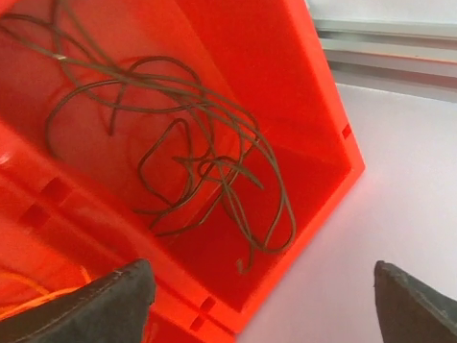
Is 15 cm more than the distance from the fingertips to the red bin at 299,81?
Yes
